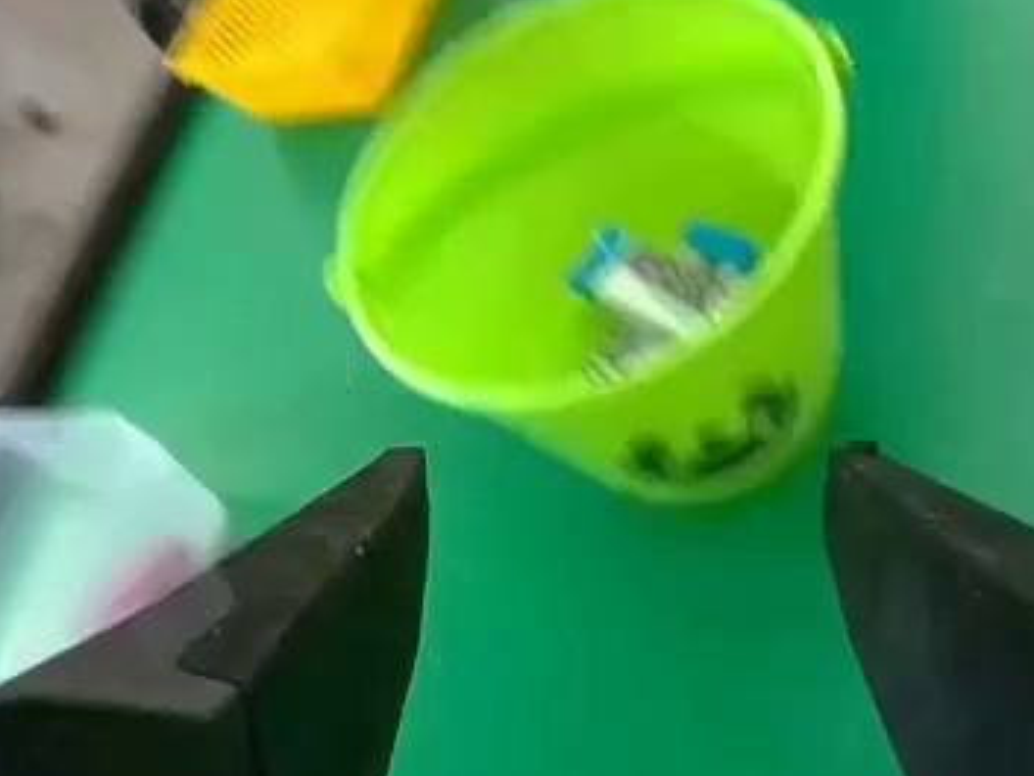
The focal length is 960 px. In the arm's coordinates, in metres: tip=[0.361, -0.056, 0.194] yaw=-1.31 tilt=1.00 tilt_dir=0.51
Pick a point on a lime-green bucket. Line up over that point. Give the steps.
Lime-green bucket: pixel (630, 107)
Where the gripper would land: (841, 773)
Gap right in the image ≈ -0.027 m
Gap up in the image ≈ 0.200 m
Image right, in the arm's axes = (cos(yaw), sin(yaw)) = (cos(-1.31), sin(-1.31)) = (0.258, -0.966)
Image up, in the arm's axes = (-sin(yaw), cos(yaw)) = (0.966, 0.258)
Move = gap right · image right + gap up · image up = -0.027 · (0.258, -0.966) + 0.200 · (0.966, 0.258) = (0.186, 0.078) m
Target = tip + move = (0.361, -0.056) + (0.186, 0.078) = (0.547, 0.022) m
Length of the move = √(0.186² + 0.078²) = 0.202 m
Lined up already (within 0.02 m)? 0.202 ≥ 0.02, so no
